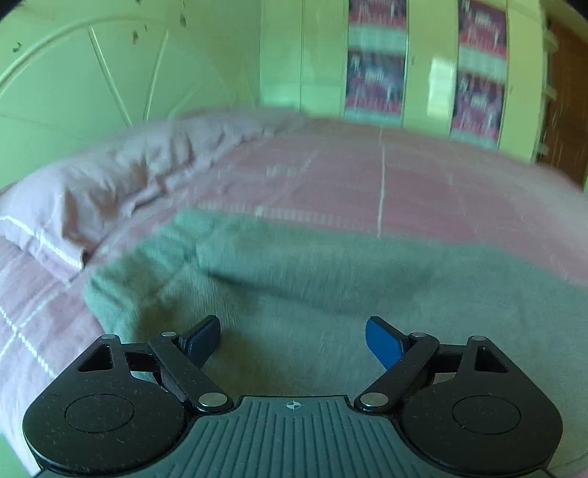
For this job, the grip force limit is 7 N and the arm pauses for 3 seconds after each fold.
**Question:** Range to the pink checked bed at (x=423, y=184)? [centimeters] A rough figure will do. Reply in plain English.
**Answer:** Estimated at 47 cm.

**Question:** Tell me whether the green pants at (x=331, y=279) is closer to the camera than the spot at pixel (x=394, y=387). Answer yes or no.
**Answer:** no

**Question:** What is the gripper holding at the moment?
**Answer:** The gripper does not appear to be holding anything; its jaws are open in front of the green cloth.

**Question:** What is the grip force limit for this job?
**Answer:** The grip force limit is 7 N.

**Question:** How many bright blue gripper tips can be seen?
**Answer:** Two blue tips

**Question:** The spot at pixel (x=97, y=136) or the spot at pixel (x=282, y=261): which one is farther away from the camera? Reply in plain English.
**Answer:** The spot at pixel (x=97, y=136) is the farther one.

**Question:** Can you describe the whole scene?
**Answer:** A green piece of clothing, which looks like a pair of pants, lies spread across a bed with a pink cover. Rumpled pale pink fabric that looks like a pillow is on the left, and a pale green panelled structure with patterned sections stands blurred behind the bed. A dark gripper is visible along the bottom edge.

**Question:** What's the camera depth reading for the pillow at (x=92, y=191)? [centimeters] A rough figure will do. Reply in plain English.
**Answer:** The camera is 31 cm from the pillow at (x=92, y=191).

